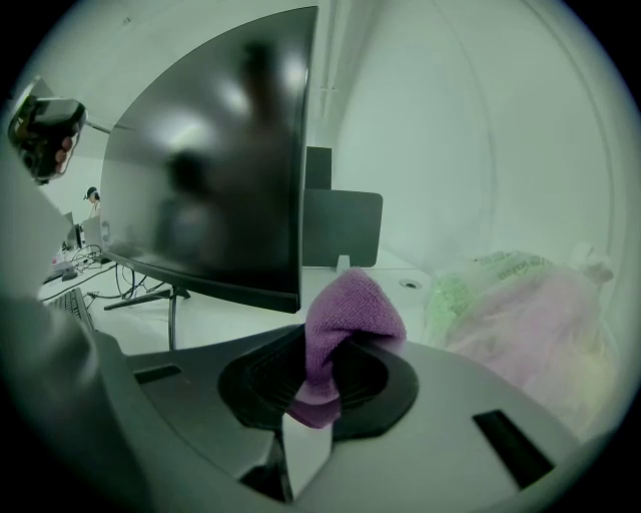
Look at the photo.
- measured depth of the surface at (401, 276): 504 mm
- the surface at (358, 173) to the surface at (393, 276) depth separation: 1039 mm
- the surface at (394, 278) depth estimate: 490 mm
